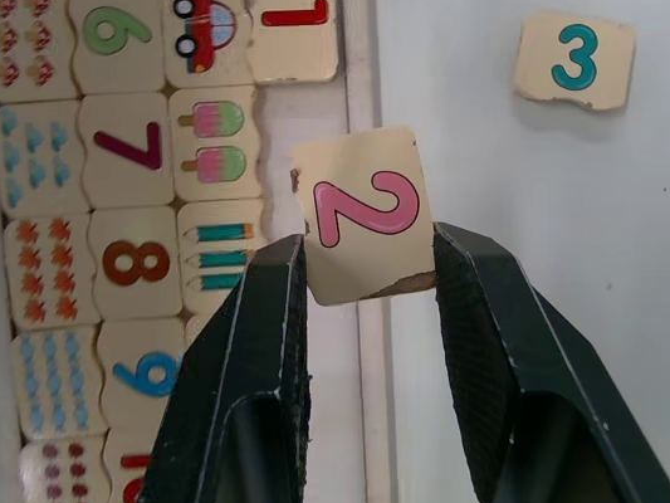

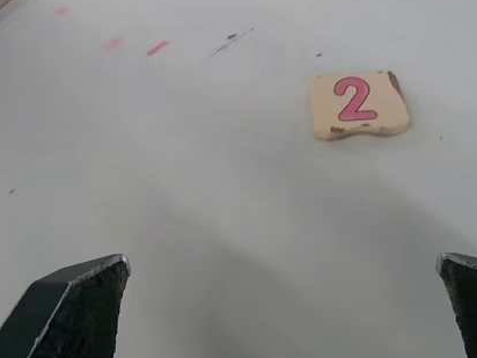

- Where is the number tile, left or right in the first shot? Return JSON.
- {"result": "right"}
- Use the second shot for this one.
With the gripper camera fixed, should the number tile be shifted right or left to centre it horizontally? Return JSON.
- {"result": "left"}
